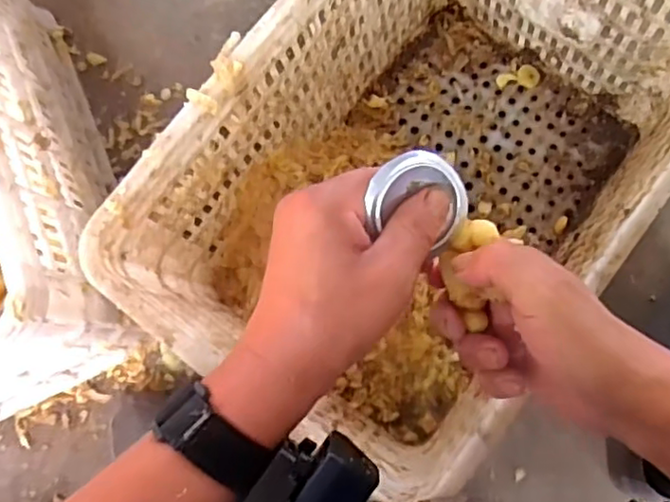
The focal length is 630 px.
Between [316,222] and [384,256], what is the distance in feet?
0.118

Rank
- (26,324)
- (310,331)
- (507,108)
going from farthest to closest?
(507,108) > (26,324) > (310,331)

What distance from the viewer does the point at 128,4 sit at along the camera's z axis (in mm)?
902

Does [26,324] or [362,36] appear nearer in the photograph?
[26,324]

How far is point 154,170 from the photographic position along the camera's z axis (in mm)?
538

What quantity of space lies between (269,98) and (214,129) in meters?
0.077

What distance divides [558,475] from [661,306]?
0.770 feet

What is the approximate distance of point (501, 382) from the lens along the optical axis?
0.332 metres

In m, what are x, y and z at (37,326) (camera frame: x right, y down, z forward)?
(-0.245, 0.061, 0.567)

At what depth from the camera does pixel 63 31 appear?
0.889 metres

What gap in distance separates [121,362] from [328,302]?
0.575m

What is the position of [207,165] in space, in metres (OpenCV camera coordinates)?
(-0.116, -0.081, 0.598)

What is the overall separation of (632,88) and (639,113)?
0.037 metres

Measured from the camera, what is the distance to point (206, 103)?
535 millimetres

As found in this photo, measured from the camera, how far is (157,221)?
598 mm

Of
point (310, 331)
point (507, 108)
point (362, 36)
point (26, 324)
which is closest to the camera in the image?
point (310, 331)

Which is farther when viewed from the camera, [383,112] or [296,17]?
[383,112]

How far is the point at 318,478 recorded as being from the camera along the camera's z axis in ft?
0.937

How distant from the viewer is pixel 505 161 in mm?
771

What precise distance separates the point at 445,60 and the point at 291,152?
0.257 meters

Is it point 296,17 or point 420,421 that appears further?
point 420,421

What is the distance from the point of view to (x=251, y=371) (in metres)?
0.294

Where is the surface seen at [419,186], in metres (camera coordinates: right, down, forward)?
(0.045, -0.035, 0.328)
